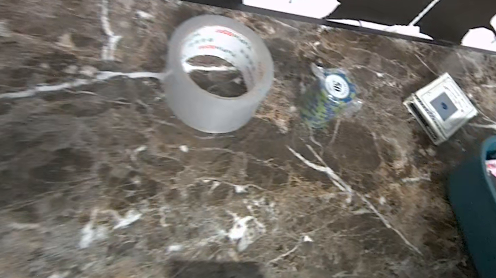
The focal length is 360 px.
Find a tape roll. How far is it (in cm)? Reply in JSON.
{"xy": [210, 35], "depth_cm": 35.0}
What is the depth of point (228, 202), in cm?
31.2
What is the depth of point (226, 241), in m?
0.296
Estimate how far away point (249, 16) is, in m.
0.427
